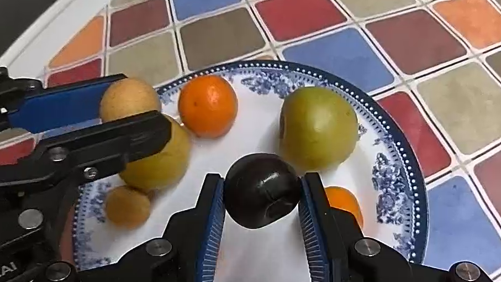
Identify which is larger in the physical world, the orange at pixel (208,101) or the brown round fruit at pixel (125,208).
The orange.

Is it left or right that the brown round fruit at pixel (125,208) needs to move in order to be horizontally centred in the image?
Right.

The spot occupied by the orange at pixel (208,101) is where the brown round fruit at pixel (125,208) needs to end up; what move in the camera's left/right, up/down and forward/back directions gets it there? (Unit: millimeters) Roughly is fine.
48mm right / 63mm up / 27mm forward.

